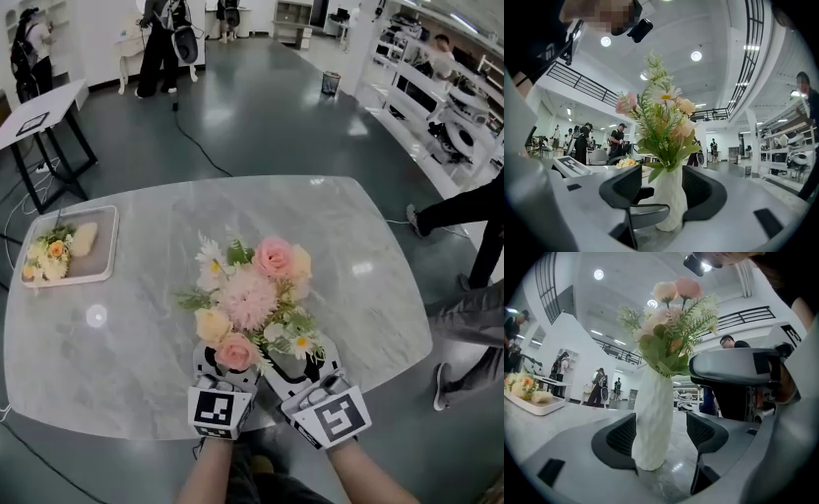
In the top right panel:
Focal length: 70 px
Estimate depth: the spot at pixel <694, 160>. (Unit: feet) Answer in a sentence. The distance between the lens and the spot at pixel <694, 160> is 8.2 feet.
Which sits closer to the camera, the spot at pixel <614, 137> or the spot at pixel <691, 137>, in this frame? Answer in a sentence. In the depth comparison of the spot at pixel <614, 137> and the spot at pixel <691, 137>, the closer one is the spot at pixel <691, 137>.
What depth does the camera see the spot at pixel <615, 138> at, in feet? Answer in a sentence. From the lens, the spot at pixel <615, 138> is about 6.2 feet away.
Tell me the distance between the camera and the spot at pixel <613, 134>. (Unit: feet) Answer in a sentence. The spot at pixel <613, 134> has a depth from the camera of 6.2 feet.
